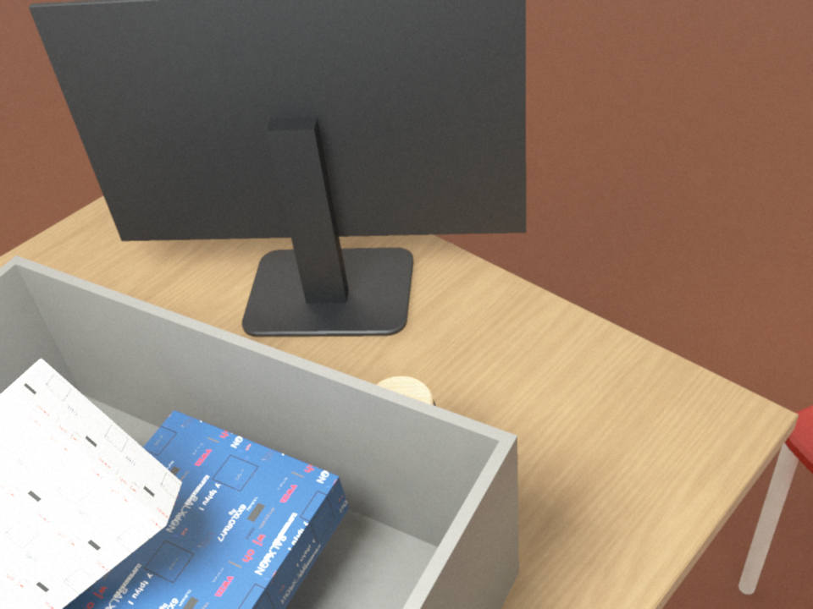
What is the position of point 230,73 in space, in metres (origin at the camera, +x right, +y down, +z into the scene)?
(-0.196, -0.258, 1.010)

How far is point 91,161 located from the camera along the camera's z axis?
1110 mm

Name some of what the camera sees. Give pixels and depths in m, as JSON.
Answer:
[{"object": "monitor", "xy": [301, 135], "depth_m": 1.029}]

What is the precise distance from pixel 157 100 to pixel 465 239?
1.479 metres

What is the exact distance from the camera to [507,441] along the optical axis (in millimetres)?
755

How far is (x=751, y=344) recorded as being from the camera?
208.5 cm

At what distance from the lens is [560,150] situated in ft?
8.909

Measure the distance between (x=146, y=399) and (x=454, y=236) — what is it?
1507mm

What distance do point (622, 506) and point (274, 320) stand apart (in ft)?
1.656

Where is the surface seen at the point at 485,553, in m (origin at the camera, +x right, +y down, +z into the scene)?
(0.067, 0.213, 0.774)

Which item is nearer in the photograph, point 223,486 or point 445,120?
point 223,486

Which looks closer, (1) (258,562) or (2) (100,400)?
(1) (258,562)

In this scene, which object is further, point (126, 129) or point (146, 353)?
point (126, 129)

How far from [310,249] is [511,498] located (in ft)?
1.554

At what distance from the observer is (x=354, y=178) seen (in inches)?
43.20

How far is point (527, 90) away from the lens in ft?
9.765

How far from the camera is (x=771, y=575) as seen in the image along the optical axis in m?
1.671

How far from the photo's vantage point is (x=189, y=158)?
1.096 metres
